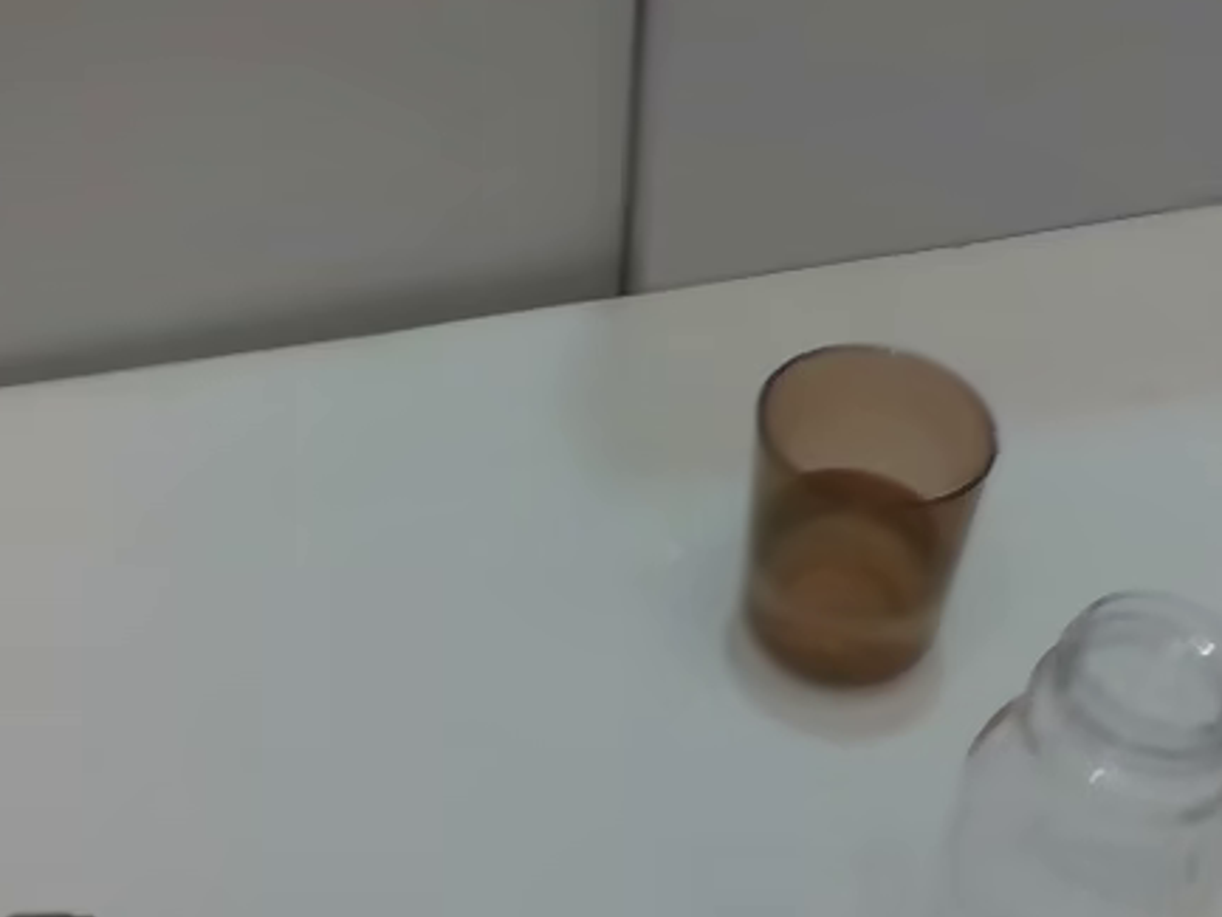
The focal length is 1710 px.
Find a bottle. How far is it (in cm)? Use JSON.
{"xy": [1090, 876], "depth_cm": 35.3}
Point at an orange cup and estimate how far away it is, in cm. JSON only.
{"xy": [870, 520], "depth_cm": 45.9}
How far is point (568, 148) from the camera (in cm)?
60.2
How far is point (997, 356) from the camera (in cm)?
62.3
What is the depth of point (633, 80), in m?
0.593
